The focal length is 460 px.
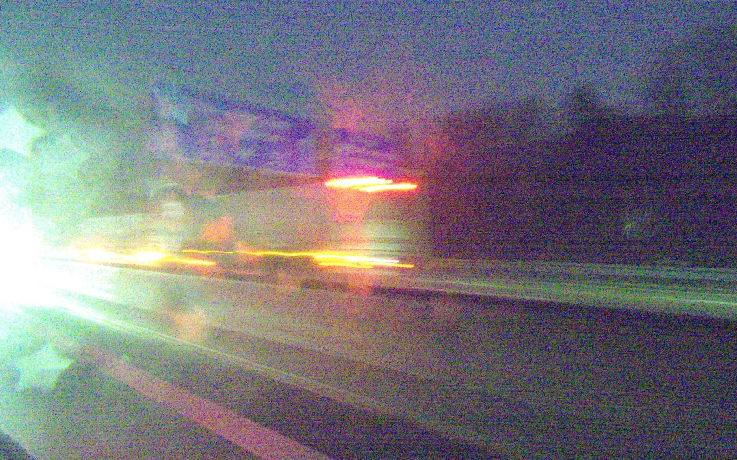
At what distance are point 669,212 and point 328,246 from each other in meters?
23.8

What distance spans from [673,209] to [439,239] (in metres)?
20.7

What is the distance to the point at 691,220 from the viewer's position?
89.2 ft

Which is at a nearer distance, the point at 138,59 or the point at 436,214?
the point at 138,59

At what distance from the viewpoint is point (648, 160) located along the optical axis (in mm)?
33235

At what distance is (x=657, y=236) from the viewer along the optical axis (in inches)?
1071

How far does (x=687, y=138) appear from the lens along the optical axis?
3418 cm

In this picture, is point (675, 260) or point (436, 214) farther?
point (675, 260)

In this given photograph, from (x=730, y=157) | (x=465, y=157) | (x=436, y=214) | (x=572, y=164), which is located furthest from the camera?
(x=465, y=157)

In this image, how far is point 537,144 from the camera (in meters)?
42.3

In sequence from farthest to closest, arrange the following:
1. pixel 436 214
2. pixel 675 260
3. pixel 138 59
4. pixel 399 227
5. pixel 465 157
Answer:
pixel 465 157, pixel 675 260, pixel 436 214, pixel 399 227, pixel 138 59

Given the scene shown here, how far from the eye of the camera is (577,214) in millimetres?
32865

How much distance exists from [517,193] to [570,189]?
4000mm

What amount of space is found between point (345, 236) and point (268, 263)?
4.41 metres

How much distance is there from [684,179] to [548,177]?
11249 mm

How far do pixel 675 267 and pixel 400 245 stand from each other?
1503 centimetres

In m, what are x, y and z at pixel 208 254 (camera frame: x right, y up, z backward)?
(-7.50, -1.11, -22.11)

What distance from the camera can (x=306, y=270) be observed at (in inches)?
712

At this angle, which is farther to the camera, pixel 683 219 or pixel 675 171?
pixel 675 171

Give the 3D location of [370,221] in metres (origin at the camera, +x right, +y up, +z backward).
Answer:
(0.10, 0.27, -15.77)

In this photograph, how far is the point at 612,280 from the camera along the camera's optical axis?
929 inches

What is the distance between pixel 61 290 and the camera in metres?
10.6

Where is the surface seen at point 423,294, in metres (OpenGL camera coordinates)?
(1.75, -1.98, -14.61)
